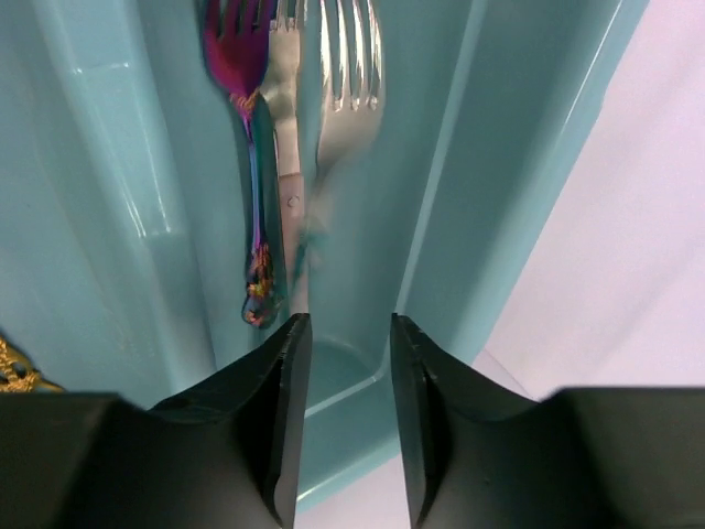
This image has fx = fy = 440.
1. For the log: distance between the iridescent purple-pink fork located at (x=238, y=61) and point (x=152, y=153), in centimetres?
6.0 cm.
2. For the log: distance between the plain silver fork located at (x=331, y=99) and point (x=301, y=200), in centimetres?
4.4 cm.
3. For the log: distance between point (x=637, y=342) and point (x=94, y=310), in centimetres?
32.5 cm.
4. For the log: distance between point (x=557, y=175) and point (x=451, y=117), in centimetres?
4.4 cm.
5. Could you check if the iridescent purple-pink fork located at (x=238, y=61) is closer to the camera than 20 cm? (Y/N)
Y.
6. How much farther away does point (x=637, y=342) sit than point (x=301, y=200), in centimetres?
10.1 cm.
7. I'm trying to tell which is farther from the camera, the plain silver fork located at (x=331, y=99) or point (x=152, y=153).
The plain silver fork located at (x=331, y=99).
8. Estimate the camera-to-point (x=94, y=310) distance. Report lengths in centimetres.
18.3 cm.
